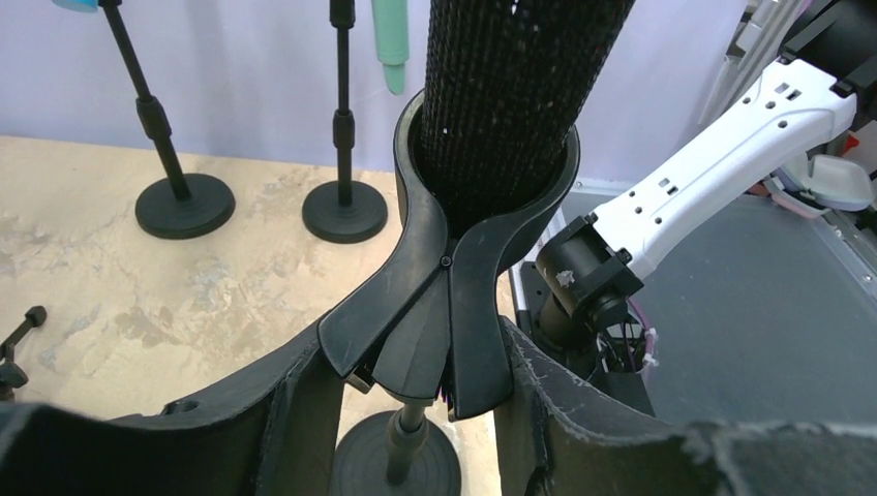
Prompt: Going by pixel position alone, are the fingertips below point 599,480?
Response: No.

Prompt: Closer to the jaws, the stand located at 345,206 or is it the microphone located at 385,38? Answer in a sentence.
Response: That's the microphone.

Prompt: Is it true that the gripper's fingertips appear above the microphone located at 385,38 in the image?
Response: No.

